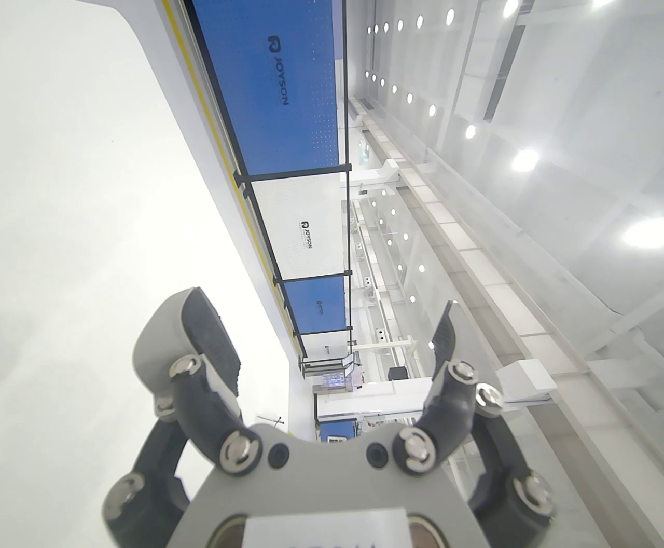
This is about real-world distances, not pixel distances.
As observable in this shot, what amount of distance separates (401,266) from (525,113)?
11.459 ft

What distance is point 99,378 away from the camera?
0.687 feet

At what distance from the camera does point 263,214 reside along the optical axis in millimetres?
2397

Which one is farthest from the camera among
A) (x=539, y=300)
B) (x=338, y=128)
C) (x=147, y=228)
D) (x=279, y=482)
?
(x=539, y=300)

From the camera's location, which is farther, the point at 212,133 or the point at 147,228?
the point at 212,133

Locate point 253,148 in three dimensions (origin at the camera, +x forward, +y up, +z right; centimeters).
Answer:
(202.4, 121.8, -62.1)

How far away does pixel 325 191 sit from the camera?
2.278 meters

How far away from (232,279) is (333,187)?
199.3cm

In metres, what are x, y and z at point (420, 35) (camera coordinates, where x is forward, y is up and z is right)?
(4.056, 4.558, 1.683)

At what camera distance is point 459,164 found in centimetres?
396.6

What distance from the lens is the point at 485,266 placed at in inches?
138.19

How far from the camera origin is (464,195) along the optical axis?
156.52 inches

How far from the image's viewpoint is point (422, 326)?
16.440ft

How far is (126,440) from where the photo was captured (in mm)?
228

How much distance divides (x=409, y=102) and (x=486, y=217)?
10.520 feet

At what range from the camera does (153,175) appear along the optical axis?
302mm

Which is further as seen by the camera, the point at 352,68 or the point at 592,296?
the point at 352,68

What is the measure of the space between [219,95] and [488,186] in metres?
3.650

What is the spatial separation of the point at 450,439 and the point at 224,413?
0.067 meters

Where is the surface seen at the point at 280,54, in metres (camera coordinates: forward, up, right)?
(1.588, 1.625, -0.316)

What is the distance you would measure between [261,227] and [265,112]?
3.300 ft

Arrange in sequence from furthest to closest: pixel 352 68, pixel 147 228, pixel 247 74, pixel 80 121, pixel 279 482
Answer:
pixel 352 68
pixel 247 74
pixel 147 228
pixel 80 121
pixel 279 482

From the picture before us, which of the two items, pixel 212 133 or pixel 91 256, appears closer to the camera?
pixel 91 256
